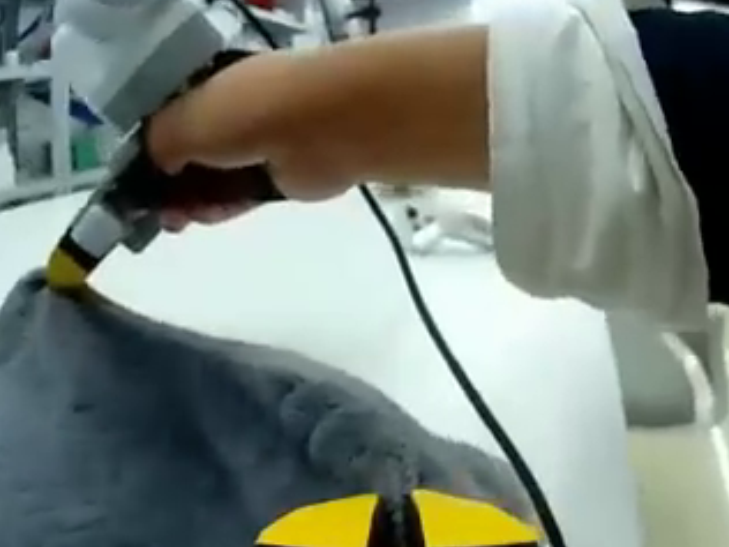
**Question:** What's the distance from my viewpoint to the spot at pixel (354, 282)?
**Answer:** The spot at pixel (354, 282) sits about 43.4 cm away.

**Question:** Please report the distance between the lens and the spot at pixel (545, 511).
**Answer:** 16.0 cm or so.

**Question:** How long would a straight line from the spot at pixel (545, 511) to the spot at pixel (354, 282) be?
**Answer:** Approximately 29.6 cm.

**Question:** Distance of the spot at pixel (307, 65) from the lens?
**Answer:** Its depth is about 17.7 cm.

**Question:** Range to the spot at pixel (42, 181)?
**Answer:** Around 204.1 cm.

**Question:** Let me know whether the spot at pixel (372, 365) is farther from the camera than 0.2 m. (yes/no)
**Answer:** Yes

